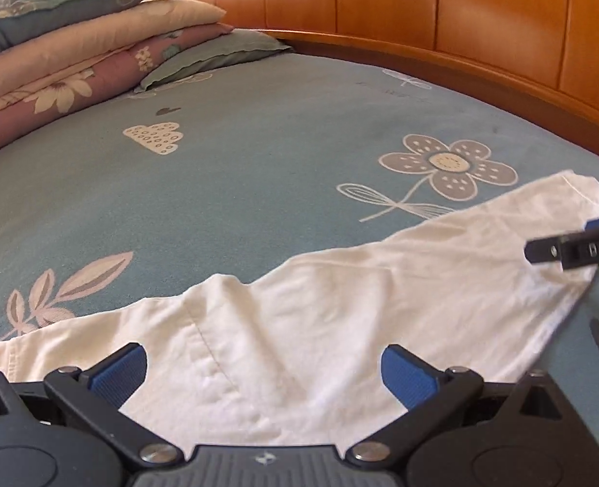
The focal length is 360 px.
From where the picture was taken, pixel (307,37) is about 80.5 centimetres away.
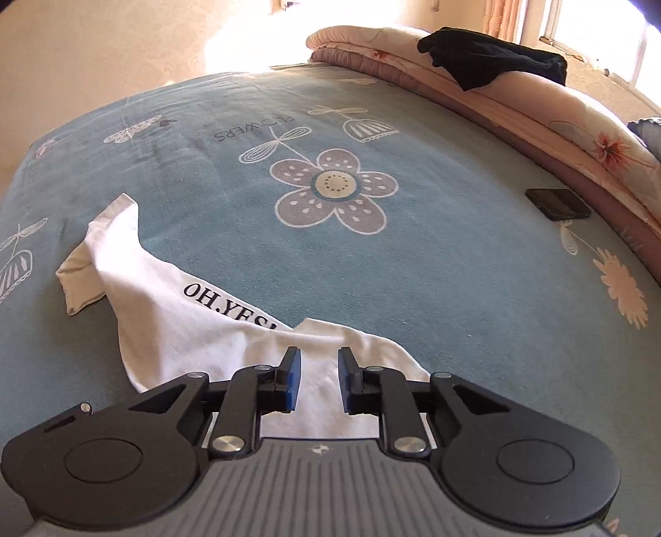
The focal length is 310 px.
From where the picture was taken, pixel (186,280) is about 26.1 centimetres away.
